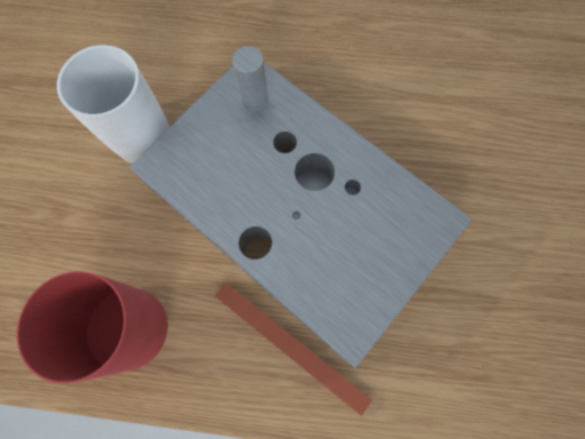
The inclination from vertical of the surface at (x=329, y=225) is 90 degrees.
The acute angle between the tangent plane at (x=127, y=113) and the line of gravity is 0 degrees.
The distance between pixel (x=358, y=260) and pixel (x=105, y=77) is 226 mm.
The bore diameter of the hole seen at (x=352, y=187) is 12 mm.
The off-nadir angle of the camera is 15 degrees.
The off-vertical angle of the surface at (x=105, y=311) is 90 degrees.
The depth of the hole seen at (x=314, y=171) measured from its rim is 34 mm.
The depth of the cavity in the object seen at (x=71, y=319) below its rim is 79 mm.
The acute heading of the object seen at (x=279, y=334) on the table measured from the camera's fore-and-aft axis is 48 degrees.
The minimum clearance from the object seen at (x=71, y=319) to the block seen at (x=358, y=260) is 58 mm.
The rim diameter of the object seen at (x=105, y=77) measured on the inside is 50 mm.
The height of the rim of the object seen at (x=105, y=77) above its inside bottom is 81 mm.
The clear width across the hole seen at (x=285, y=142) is 18 mm.
